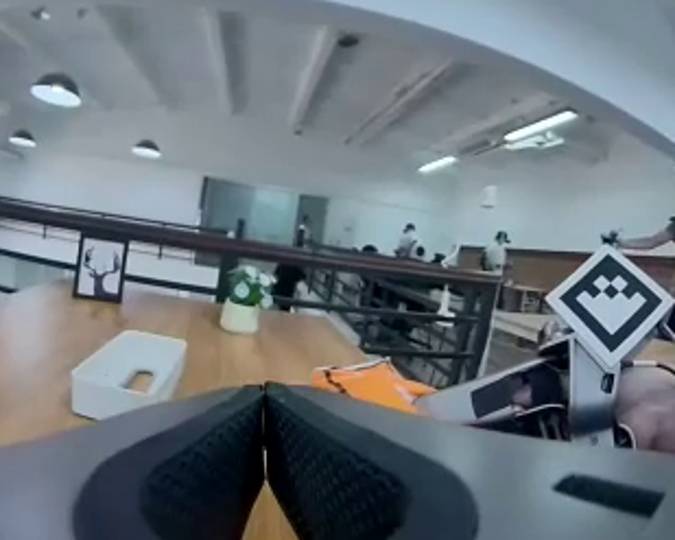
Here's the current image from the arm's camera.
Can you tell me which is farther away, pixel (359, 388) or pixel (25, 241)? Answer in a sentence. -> Looking at pixel (359, 388) and pixel (25, 241), the one further back is pixel (25, 241).
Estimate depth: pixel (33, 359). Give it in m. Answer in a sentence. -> From the lens, pixel (33, 359) is about 0.42m away.
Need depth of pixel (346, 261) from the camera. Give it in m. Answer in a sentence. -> The z-distance from the camera to pixel (346, 261) is 1.47m.
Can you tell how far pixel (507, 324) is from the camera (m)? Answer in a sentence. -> In camera coordinates, pixel (507, 324) has a depth of 1.97m.
